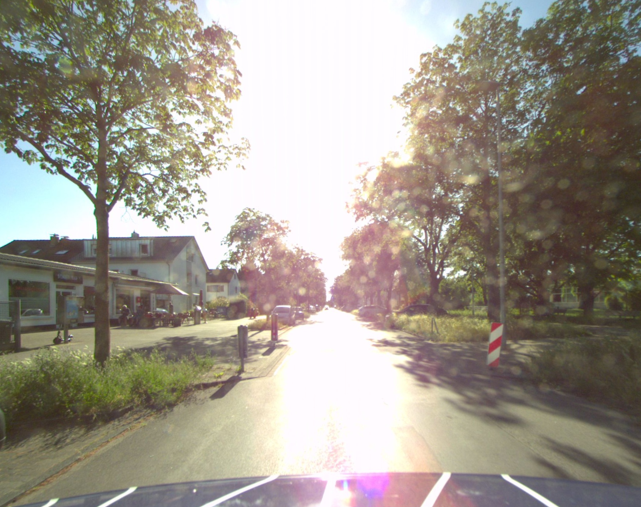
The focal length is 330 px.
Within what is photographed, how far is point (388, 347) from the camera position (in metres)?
12.4

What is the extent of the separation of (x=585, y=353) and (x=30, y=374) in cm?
1017

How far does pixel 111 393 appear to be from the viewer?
16.9 feet

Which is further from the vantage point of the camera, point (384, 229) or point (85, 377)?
point (384, 229)

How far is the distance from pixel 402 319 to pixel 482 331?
765cm

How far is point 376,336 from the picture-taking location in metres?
16.5

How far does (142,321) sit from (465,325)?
20163 mm

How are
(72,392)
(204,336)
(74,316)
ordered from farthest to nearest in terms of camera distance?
(204,336)
(74,316)
(72,392)

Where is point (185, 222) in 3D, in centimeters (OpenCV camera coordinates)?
(-369, -78, 963)

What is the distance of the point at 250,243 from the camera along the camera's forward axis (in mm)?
24868

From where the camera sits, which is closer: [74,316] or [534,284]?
[74,316]

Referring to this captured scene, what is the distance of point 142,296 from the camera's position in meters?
26.8

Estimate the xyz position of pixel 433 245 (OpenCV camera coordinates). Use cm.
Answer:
(764, -47, 2267)

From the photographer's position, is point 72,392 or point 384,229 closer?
point 72,392

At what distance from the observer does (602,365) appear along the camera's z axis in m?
6.07

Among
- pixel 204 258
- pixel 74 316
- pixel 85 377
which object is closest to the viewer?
pixel 85 377

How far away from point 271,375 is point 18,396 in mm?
4661

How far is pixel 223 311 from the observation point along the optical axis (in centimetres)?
3468

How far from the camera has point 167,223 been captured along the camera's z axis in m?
9.79

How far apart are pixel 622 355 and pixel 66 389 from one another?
31.9ft

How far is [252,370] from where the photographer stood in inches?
330

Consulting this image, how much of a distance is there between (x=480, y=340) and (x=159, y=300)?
28.4 metres

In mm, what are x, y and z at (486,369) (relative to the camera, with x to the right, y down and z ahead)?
(3755, 2609, 7065)
